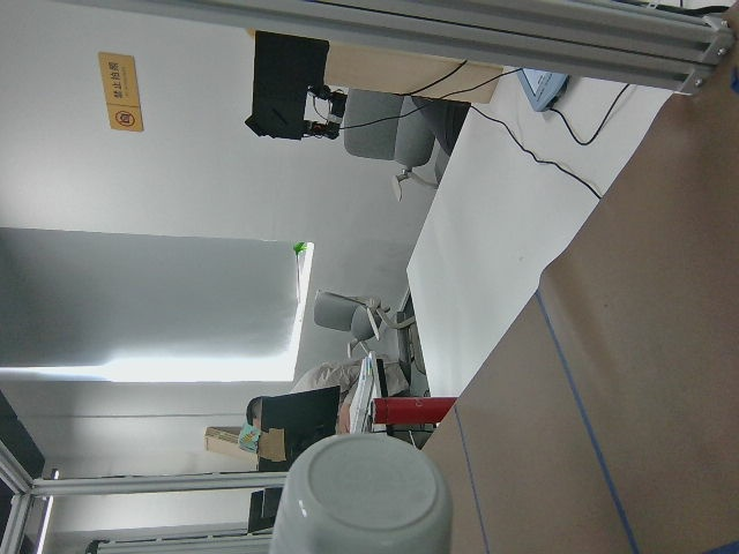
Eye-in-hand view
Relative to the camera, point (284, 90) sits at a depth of 46.4 inches.
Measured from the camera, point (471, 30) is 17.9 inches away.
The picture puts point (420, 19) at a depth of 17.5 inches.
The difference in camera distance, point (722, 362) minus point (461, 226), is -35.1 inches.
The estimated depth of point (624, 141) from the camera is 31.5 inches.
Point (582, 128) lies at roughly 35.5 inches from the camera.
